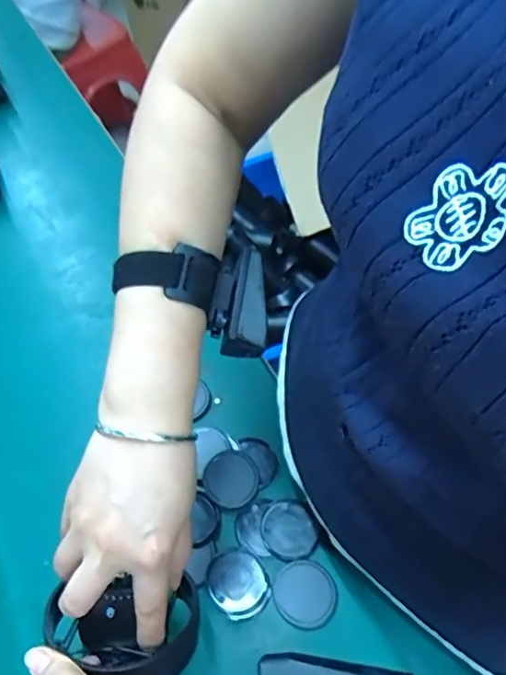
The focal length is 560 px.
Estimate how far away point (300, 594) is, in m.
0.46
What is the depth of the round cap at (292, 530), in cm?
48.5
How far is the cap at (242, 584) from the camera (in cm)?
46.7
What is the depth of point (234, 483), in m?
0.51
